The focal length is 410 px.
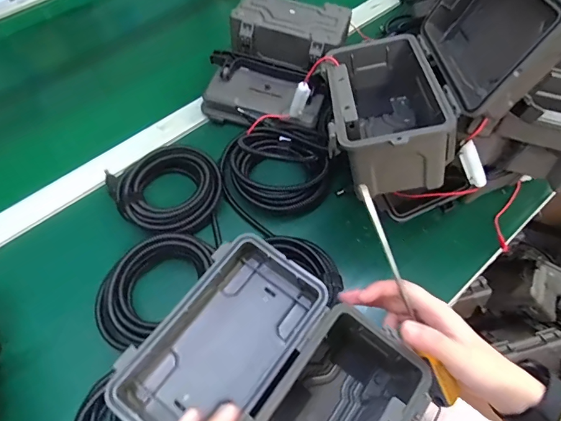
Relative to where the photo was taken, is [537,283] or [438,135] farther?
[537,283]

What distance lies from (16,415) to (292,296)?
11.87 inches

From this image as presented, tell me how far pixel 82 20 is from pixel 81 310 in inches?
31.71

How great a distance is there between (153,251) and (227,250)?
0.115 m

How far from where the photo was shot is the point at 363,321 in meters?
0.351

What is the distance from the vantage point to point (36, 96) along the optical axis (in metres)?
1.029

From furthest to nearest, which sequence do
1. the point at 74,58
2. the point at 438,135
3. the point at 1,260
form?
the point at 74,58
the point at 1,260
the point at 438,135

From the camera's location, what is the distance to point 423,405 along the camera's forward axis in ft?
1.078

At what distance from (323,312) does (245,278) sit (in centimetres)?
8.6

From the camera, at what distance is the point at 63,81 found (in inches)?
41.41

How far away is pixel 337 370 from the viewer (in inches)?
15.95

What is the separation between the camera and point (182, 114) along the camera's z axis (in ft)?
1.962

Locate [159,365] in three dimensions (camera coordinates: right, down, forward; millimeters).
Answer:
(-103, 133, 361)

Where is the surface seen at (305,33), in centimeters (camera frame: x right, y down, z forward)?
(3.6, -24.4, 56.3)

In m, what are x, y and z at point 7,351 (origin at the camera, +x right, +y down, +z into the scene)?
(-0.286, 0.148, 0.450)

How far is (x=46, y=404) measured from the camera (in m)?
0.444

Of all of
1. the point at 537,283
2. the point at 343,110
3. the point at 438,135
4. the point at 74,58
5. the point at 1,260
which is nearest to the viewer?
the point at 438,135

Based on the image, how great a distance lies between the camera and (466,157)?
393mm

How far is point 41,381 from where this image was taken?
45.5 centimetres

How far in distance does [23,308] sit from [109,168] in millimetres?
190

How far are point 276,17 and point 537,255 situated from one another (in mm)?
768

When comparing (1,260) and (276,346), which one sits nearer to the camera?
(276,346)

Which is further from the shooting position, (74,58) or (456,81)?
(74,58)
